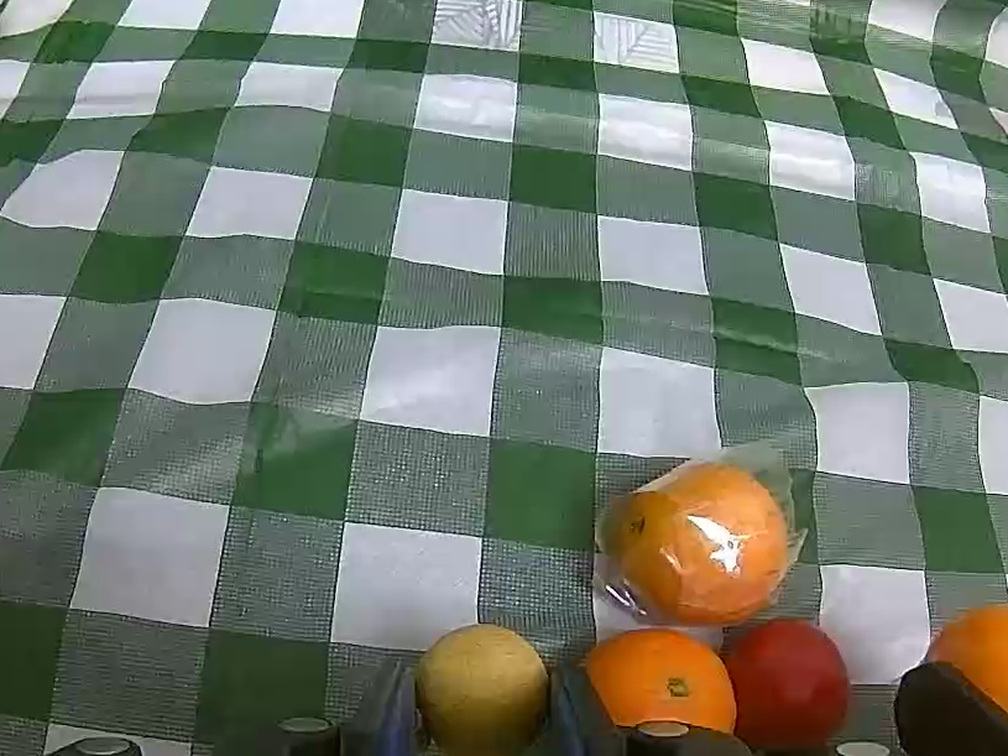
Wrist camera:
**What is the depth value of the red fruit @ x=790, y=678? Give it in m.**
About 0.195 meters

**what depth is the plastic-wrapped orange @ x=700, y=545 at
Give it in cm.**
About 19.6 centimeters

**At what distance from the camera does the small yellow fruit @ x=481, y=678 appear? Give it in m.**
About 0.135 meters

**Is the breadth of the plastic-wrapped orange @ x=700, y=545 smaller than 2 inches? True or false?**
True

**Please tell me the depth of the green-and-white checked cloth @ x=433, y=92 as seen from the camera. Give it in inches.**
About 11.7 inches

